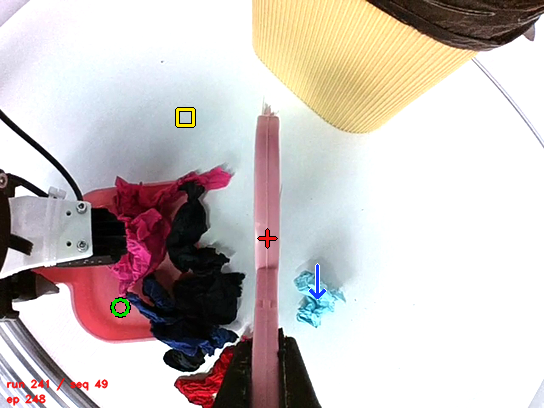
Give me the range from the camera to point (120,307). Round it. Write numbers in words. Twenty-five centimetres.
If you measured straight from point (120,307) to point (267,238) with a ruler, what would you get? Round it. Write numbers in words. Twenty-two centimetres.
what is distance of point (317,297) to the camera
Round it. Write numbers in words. Twenty-five centimetres.
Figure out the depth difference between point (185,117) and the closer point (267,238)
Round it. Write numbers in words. Eighteen centimetres.
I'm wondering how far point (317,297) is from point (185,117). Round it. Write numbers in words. Twenty-two centimetres.
